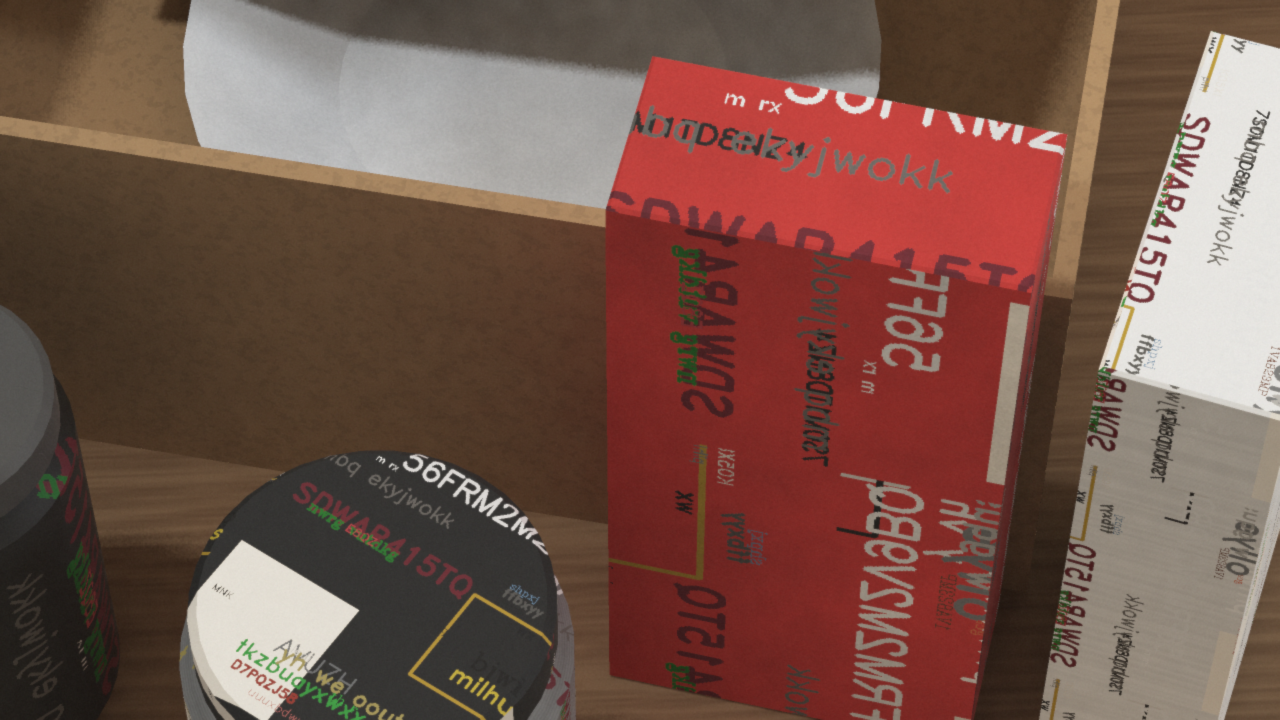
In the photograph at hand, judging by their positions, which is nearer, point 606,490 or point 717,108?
point 717,108

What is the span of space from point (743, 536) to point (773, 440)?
0.040 m

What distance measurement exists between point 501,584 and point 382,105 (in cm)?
25.0

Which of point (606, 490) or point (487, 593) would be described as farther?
point (606, 490)

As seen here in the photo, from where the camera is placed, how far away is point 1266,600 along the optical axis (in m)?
0.952

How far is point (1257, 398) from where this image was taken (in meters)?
0.773

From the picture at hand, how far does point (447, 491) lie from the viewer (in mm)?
819

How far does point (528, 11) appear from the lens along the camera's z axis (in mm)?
1045

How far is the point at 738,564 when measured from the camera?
2.906ft

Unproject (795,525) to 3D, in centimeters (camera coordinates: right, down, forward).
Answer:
(3.4, 3.6, 86.7)

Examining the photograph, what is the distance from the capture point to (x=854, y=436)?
2.735 feet

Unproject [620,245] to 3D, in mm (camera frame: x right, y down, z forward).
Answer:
(-4, -23, 798)

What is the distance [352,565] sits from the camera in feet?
2.653

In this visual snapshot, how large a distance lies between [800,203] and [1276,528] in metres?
0.188

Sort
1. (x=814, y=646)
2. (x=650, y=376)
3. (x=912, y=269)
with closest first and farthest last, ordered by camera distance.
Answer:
(x=912, y=269) → (x=650, y=376) → (x=814, y=646)

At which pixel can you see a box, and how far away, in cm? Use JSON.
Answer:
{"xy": [817, 390], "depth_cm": 82.3}

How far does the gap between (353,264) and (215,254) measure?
32mm

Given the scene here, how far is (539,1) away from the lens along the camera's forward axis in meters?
1.047
